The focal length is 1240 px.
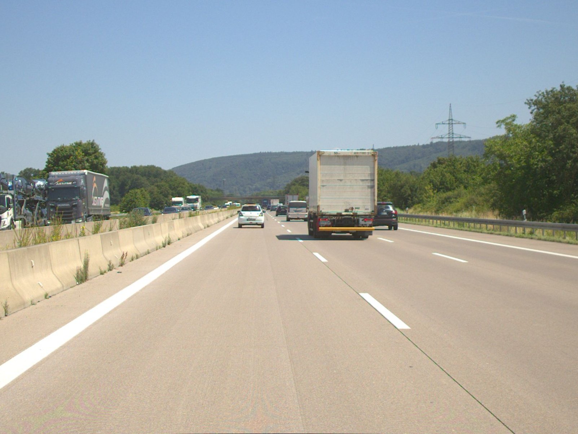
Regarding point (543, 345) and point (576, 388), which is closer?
point (576, 388)

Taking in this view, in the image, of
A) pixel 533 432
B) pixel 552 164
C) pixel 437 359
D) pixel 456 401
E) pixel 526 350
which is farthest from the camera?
pixel 552 164

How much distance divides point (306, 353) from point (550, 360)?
2.45m

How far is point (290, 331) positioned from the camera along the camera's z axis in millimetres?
14864

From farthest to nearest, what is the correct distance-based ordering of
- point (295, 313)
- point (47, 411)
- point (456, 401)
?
1. point (295, 313)
2. point (456, 401)
3. point (47, 411)

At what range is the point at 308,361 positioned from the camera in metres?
12.0

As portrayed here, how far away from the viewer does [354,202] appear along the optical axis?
51.7 m

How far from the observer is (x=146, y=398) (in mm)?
9709

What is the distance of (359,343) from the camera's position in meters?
13.6

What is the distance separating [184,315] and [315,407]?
7.74 m

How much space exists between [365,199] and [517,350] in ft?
127

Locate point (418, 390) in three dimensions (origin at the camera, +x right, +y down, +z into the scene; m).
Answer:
(1.07, 1.42, 10.26)

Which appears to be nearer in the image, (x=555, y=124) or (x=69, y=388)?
(x=69, y=388)

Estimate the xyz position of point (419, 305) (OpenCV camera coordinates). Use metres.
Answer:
(1.98, 1.33, 18.72)

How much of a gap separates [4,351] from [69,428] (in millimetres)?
4474

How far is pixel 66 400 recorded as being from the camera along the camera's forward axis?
948 centimetres

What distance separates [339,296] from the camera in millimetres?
20435

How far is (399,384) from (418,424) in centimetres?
179

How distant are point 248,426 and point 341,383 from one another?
222 centimetres

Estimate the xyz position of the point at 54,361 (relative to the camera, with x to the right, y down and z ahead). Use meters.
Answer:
(-2.26, 1.37, 11.85)

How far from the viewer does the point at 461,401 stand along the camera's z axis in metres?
9.66

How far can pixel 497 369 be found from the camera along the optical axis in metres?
11.5

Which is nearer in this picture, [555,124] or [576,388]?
[576,388]
